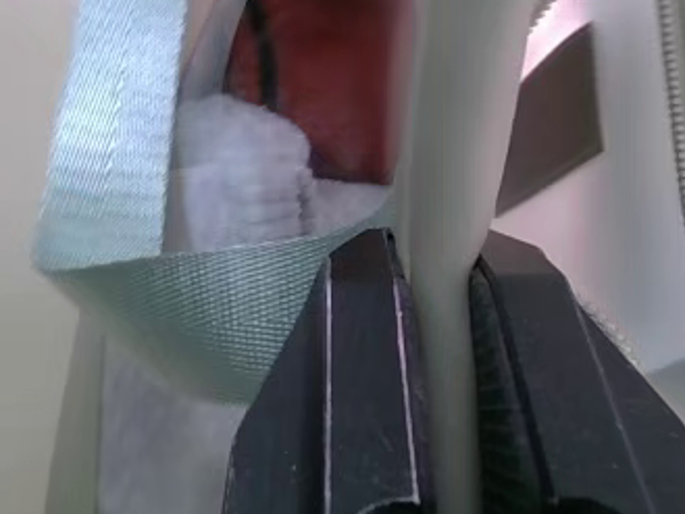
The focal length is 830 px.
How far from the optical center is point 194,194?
14.2 cm

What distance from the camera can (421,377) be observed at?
0.068 meters

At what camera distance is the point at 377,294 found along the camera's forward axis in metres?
0.075

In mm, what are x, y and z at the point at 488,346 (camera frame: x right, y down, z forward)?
(12, 8, 71)

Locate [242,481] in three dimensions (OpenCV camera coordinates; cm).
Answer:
(-0.8, 1.7, 6.3)

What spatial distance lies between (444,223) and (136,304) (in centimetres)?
5.8

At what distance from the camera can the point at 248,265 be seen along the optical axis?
0.362 feet

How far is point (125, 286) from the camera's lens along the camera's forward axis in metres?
0.121

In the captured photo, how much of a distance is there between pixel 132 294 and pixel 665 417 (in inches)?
3.15

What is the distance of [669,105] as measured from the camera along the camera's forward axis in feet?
0.336

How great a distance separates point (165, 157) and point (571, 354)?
85mm

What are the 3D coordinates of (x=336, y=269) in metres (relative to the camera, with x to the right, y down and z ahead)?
(-0.001, 0.001, 0.078)

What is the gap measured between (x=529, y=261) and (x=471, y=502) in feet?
0.076

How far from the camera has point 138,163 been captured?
0.134 m

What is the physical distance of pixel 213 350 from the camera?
116mm

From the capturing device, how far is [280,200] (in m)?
0.144
